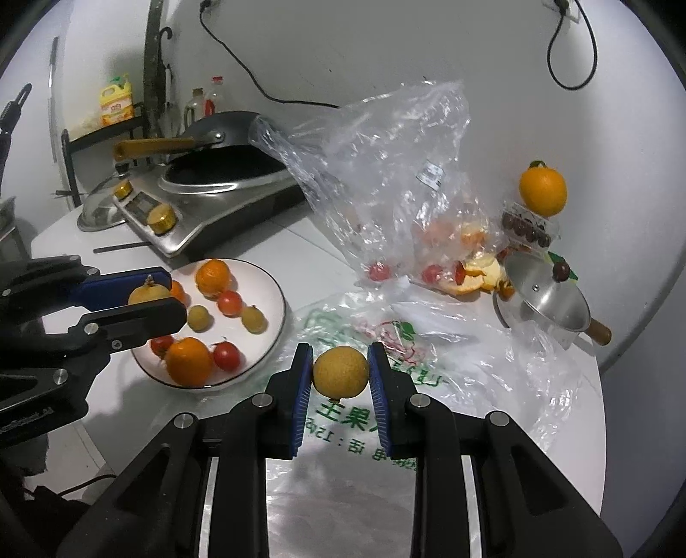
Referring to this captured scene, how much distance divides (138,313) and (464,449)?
13.5cm

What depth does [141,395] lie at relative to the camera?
19.0cm

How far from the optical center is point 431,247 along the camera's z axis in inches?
12.74

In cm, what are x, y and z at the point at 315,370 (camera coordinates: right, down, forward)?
(-1.0, 3.9, 11.1)

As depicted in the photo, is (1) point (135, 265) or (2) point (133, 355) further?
(1) point (135, 265)

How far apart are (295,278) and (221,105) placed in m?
0.64

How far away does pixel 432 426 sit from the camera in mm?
65

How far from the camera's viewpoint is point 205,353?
0.20 m

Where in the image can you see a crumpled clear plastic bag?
(386,172)

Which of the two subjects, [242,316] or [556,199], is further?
[556,199]

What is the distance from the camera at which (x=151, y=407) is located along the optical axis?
184 millimetres

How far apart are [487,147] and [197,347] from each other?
60.4cm

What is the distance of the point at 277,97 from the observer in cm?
58.2

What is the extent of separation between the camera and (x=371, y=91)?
1.591 ft

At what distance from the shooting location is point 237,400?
8.19 inches

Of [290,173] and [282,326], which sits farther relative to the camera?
[290,173]

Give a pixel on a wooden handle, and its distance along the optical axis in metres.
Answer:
(156, 148), 0.267 metres

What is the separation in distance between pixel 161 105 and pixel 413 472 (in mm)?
1265

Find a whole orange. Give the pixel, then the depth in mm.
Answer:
[543,191], 329 mm

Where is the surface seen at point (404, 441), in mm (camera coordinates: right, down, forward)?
(19, 47, 65)
